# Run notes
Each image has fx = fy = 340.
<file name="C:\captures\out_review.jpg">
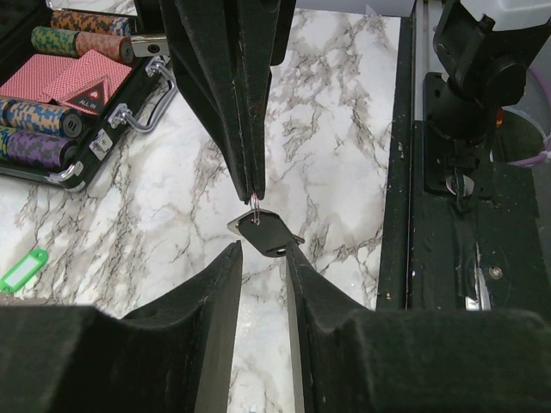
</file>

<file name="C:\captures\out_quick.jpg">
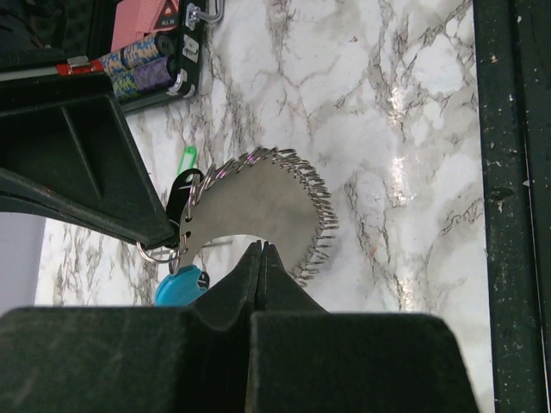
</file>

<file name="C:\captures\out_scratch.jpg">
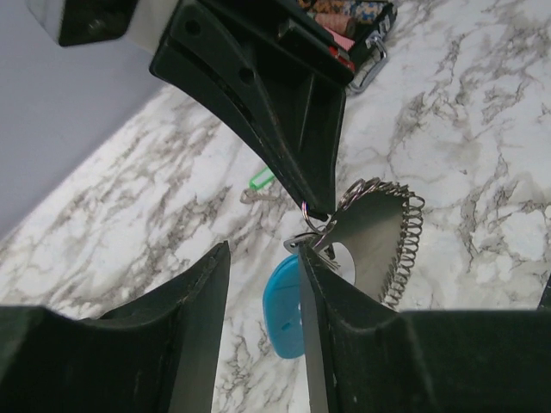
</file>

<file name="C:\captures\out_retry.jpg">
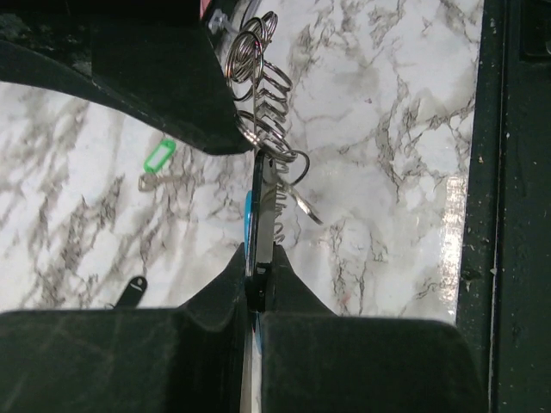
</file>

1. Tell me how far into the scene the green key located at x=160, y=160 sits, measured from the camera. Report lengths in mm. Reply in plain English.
From the viewpoint of this photo, the green key located at x=160, y=160 is 402 millimeters away.
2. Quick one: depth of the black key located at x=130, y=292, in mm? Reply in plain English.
The camera sees the black key located at x=130, y=292 at a depth of 341 millimeters.
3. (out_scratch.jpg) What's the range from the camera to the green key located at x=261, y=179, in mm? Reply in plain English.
The distance from the camera to the green key located at x=261, y=179 is 475 millimeters.
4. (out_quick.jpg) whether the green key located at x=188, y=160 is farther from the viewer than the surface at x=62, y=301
no
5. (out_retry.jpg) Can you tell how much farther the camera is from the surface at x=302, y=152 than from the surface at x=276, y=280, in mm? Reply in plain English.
Behind the surface at x=276, y=280, at a greater camera distance, sits the surface at x=302, y=152, by 264 millimeters.
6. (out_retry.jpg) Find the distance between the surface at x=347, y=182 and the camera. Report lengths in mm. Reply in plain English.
The scene depth at the surface at x=347, y=182 is 343 millimeters.
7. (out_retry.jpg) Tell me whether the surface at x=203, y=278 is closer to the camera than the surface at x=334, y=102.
yes
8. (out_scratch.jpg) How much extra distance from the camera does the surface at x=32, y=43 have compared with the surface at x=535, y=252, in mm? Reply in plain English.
The distance from the camera to the surface at x=32, y=43 exceeds that to the surface at x=535, y=252 by 203 millimeters.
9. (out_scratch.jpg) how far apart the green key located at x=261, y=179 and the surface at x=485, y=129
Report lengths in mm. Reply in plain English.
The segment joining the green key located at x=261, y=179 and the surface at x=485, y=129 has a length of 294 millimeters.
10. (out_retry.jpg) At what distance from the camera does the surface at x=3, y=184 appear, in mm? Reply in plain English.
Judging by eye, the surface at x=3, y=184 is 444 millimeters from the camera.
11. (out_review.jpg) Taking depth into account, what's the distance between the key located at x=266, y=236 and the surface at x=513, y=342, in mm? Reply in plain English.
A straight line from the key located at x=266, y=236 to the surface at x=513, y=342 would be 145 millimeters long.
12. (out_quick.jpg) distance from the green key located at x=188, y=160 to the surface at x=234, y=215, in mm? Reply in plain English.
distance from the green key located at x=188, y=160 to the surface at x=234, y=215 is roughly 289 millimeters
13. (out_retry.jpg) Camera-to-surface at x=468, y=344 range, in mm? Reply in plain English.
The surface at x=468, y=344 appears at a camera distance of 269 millimeters.
